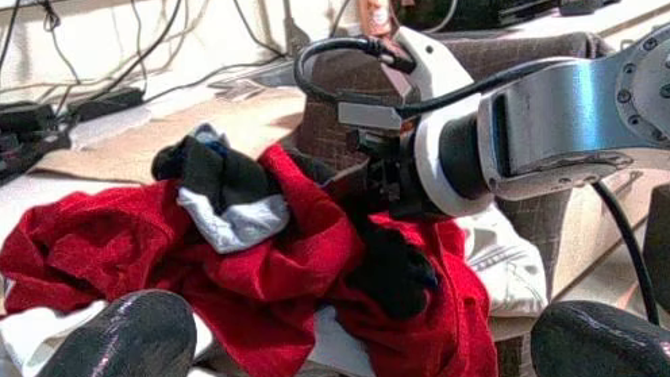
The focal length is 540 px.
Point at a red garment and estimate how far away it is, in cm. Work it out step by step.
Pixel: (80, 249)
Endpoints: (61, 200), (495, 352)
Apparent size = sqrt((495 - 61)**2 + (352 - 200)**2) = 460 px
Actual size ~ 29.9 cm
Depth = focal length * actual size / apparent size = 540 * 29.9 / 460 = 35.1 cm
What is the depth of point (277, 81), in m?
1.041
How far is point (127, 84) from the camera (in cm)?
100.3
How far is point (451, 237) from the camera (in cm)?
41.6
